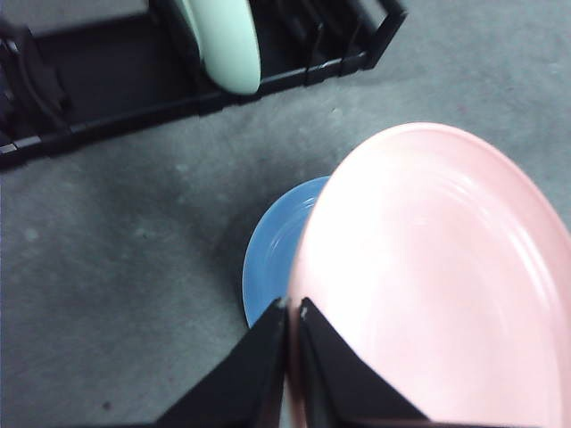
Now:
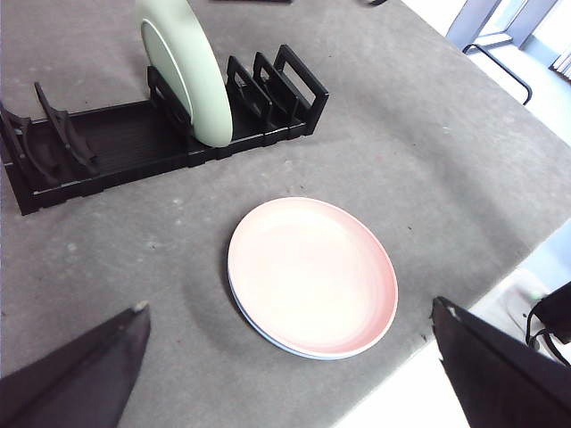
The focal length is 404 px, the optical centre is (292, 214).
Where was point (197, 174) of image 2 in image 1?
[211, 126]
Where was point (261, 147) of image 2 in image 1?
[302, 87]
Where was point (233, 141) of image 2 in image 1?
[263, 79]
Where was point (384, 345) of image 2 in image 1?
hidden
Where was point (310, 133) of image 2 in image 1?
[372, 66]
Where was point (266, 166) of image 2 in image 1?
[306, 117]
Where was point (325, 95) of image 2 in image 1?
[401, 15]
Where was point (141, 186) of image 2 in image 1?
[131, 144]
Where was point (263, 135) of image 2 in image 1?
[306, 70]
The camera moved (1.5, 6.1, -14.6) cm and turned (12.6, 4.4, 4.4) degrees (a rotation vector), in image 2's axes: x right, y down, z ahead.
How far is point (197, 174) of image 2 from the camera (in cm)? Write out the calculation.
Match in image 1: (211, 126)
Lens distortion: small
Corrected for the turn = (211, 126) rotated by (-12.6, -4.4, -4.4) degrees = (177, 223)
Disparity in y = 223 - 174 = 49 px
Pixels from centre = 223 - 214 = 9 px
Depth = (focal length * move down - pixels from centre * move ahead) / disparity = (404 * 6.1 - 9 * (-14.6)) / 49 = (2464.4 - (-131.4)) / 49 = 2595.8 / 49 = 53.0 cm
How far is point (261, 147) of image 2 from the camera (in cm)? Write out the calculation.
Match in image 1: (302, 87)
Lens distortion: small
Corrected for the turn = (302, 87) rotated by (-12.6, -4.4, -4.4) degrees = (265, 180)
Disparity in y = 180 - 147 = 33 px
Pixels from centre = 180 - 214 = -34 px
Depth = (focal length * move down - pixels from centre * move ahead) / disparity = (404 * 6.1 - (-34) * (-14.6)) / 33 = (2464.4 - 496.4) / 33 = 1968 / 33 = 59.6 cm
